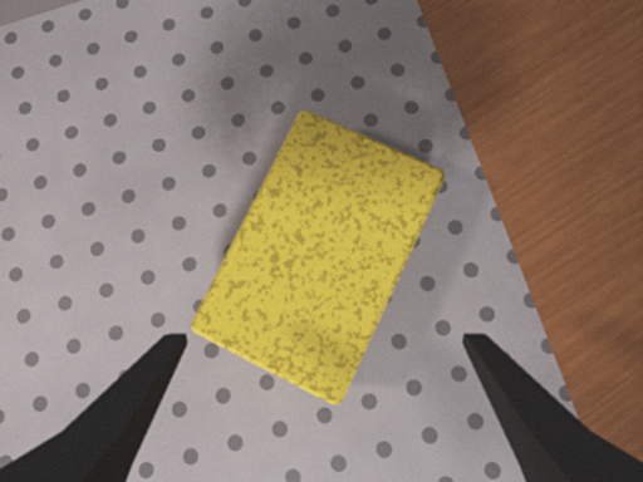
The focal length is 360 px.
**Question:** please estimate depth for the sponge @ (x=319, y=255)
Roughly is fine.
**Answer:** 15 centimeters

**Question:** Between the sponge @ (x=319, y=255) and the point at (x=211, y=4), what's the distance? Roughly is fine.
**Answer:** 16 centimeters

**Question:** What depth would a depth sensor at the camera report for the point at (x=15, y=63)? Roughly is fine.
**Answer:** 20 centimeters

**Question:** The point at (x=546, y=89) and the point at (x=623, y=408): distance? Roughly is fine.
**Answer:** 16 centimeters

